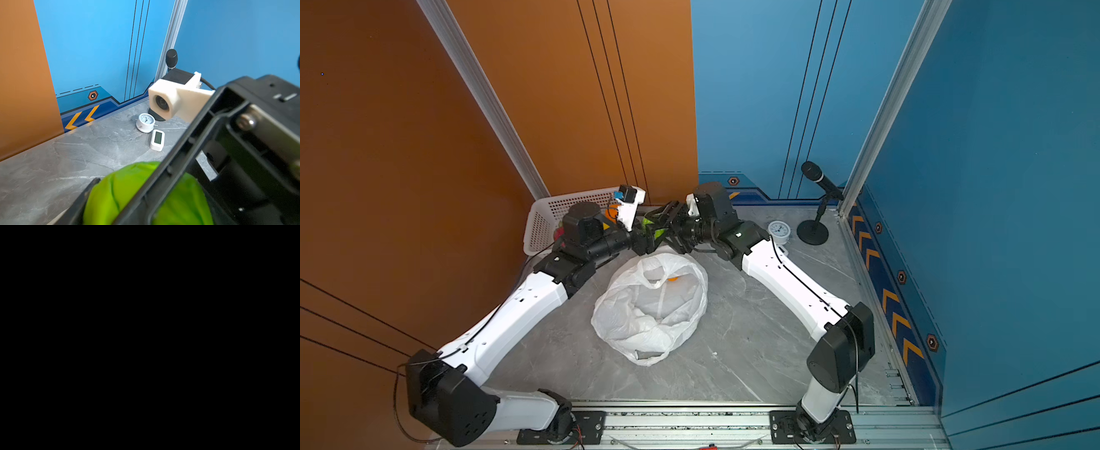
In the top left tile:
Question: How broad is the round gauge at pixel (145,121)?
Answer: 8.5 centimeters

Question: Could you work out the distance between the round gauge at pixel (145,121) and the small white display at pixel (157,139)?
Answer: 9.9 centimeters

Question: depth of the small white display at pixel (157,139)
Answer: 54.8 centimeters

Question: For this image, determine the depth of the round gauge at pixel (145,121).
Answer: 59.9 centimeters

